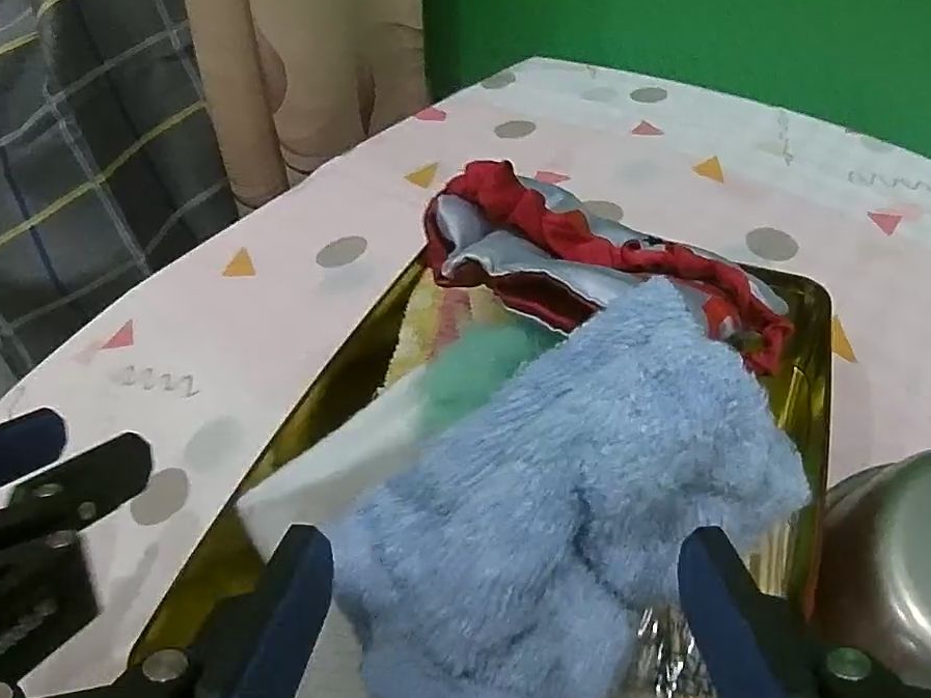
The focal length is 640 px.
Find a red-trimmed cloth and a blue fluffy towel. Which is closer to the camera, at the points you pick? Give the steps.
Red-trimmed cloth: pixel (510, 206), depth ≈ 19.8 cm
Blue fluffy towel: pixel (498, 571), depth ≈ 11.5 cm
Depths: 11.5 < 19.8
Closer: blue fluffy towel
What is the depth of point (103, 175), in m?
0.60
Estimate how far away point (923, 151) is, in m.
0.39
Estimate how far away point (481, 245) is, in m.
0.19
